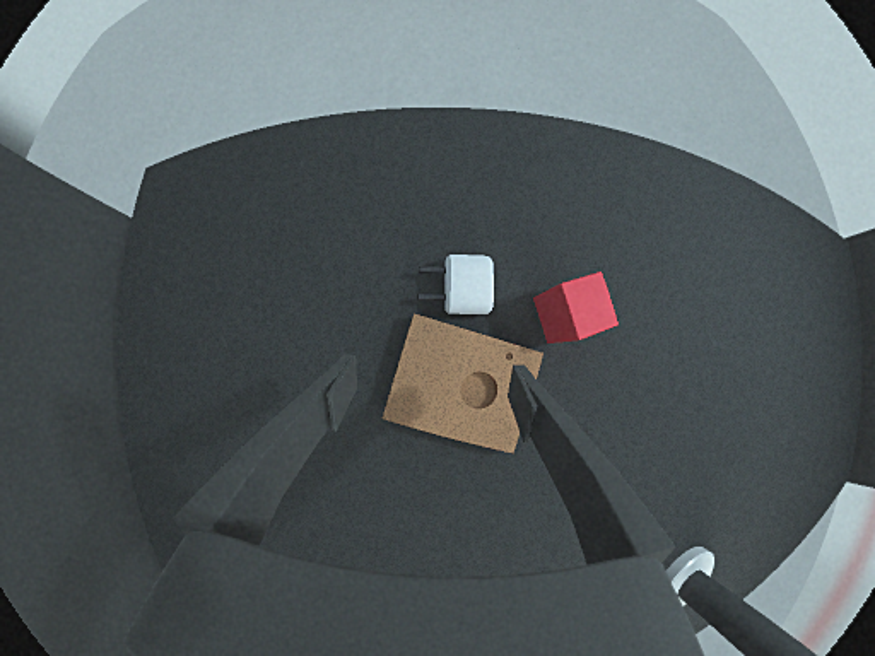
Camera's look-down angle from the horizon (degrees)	84 degrees
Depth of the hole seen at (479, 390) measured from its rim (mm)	8 millimetres
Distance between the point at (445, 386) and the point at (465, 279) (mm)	72 millimetres
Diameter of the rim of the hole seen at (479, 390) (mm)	25 millimetres
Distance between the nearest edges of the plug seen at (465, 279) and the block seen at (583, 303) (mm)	36 millimetres
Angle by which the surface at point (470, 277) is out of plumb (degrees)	90 degrees
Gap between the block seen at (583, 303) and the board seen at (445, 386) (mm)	12 millimetres
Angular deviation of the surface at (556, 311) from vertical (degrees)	0 degrees
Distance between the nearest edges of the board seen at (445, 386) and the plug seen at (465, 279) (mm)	7 millimetres
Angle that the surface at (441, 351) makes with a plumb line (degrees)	90 degrees
